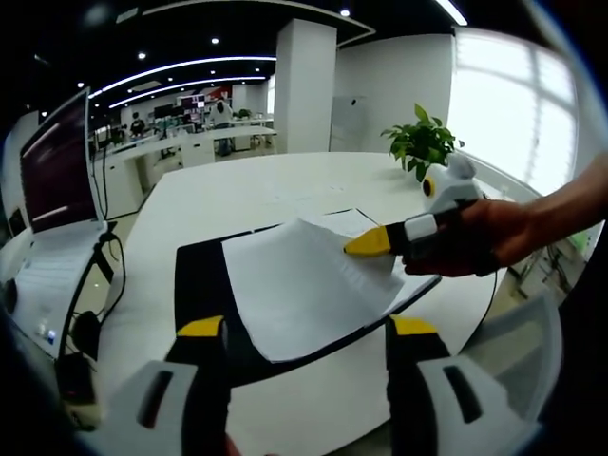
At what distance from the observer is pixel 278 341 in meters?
0.237

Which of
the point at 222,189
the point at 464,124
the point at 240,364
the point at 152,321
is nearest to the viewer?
the point at 240,364

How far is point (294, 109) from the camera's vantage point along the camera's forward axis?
2504mm

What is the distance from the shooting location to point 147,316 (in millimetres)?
232

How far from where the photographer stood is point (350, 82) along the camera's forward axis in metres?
2.855

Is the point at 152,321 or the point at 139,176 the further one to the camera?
the point at 139,176

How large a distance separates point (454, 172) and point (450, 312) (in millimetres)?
253

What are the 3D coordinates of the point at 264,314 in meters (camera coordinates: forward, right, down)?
(0.274, -0.062, 0.130)

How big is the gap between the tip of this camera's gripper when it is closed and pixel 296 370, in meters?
0.155

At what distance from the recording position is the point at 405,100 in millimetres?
2136

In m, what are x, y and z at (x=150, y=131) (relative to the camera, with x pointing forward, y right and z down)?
(3.700, -4.215, -2.595)

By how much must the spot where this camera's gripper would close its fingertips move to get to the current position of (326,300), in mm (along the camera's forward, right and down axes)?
(182, 28, 56)

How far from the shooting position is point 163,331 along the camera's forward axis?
0.725 feet

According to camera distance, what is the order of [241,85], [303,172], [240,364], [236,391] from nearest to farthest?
[236,391] → [240,364] → [303,172] → [241,85]

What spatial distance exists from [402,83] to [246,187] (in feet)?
9.308

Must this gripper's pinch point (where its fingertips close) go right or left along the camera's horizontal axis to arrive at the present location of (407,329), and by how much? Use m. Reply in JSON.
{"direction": "right", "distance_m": 0.044}

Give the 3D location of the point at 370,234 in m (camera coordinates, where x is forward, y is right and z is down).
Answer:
(0.191, 0.063, 0.007)

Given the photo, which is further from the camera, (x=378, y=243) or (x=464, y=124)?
(x=464, y=124)

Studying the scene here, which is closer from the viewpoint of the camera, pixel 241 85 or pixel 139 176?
pixel 139 176

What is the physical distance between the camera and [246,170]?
0.855 metres

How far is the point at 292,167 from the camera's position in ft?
2.957

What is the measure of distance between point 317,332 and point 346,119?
365.4 centimetres

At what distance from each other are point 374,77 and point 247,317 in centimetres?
352.5

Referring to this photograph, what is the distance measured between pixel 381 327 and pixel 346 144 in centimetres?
364.0

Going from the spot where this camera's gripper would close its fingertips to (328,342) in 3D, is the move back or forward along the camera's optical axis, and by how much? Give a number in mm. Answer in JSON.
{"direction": "forward", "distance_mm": 122}

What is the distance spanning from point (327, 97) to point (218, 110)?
2.602 metres

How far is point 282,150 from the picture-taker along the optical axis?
2.936 m
